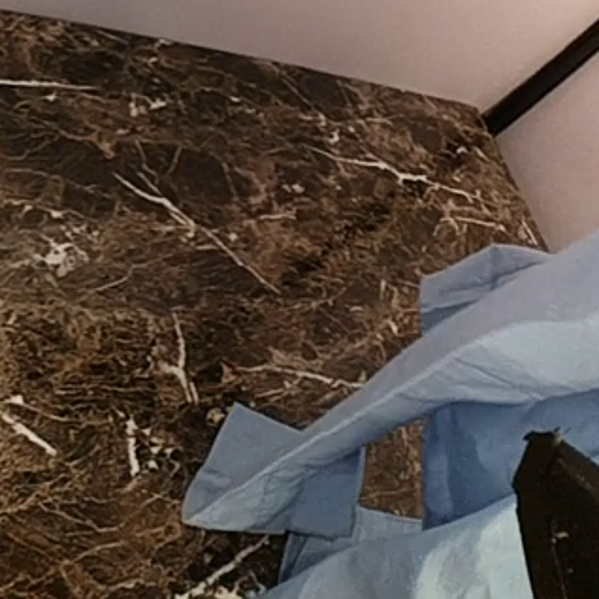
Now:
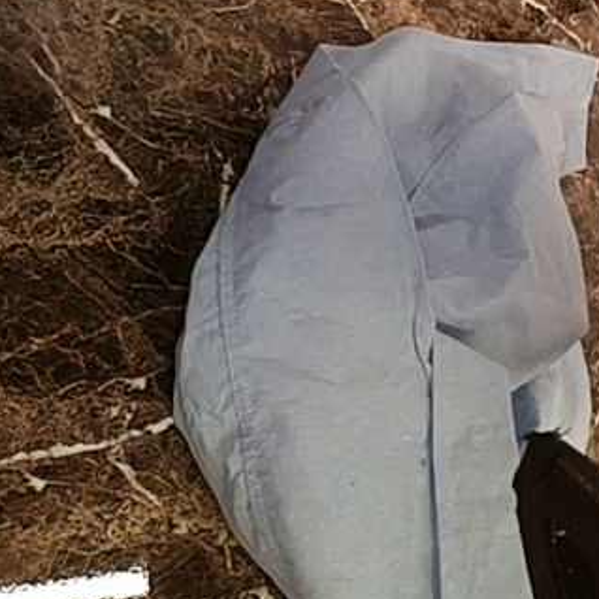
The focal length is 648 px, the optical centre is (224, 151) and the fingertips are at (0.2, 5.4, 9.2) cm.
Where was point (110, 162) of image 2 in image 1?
[29, 441]
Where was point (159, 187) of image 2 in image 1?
[74, 452]
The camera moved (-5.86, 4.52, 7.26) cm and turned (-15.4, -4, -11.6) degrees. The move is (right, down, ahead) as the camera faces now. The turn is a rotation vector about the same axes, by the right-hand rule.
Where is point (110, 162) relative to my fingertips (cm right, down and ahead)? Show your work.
Same point in image 1: (29, 441)
Lens distortion: too large to triangulate
Depth by eye ~ 32.7 cm
Right of the camera = (x - centre x) * depth / focal length = (110 - 224) * 32.7 / 648 = -5.8 cm
Down from the camera = (y - centre y) * depth / focal length = (162 - 151) * 32.7 / 648 = 0.6 cm
Offset = (right, down, depth) - fingertips = (-5.8, 0.6, 32.7) - (0.2, 5.4, 9.2) = (-6.0, -4.8, 23.5) cm
Would the fingertips close on that exact spot? no
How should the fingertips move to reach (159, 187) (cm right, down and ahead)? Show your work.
Same point in image 1: (74, 452)
Lens distortion: too large to triangulate
Depth by eye ~ 33.9 cm
Right of the camera = (x - centre x) * depth / focal length = (159 - 224) * 33.9 / 648 = -3.4 cm
Down from the camera = (y - centre y) * depth / focal length = (187 - 151) * 33.9 / 648 = 1.9 cm
Offset = (right, down, depth) - fingertips = (-3.4, 1.9, 33.9) - (0.2, 5.4, 9.2) = (-3.6, -3.5, 24.7) cm
Would the fingertips close on that exact spot? no
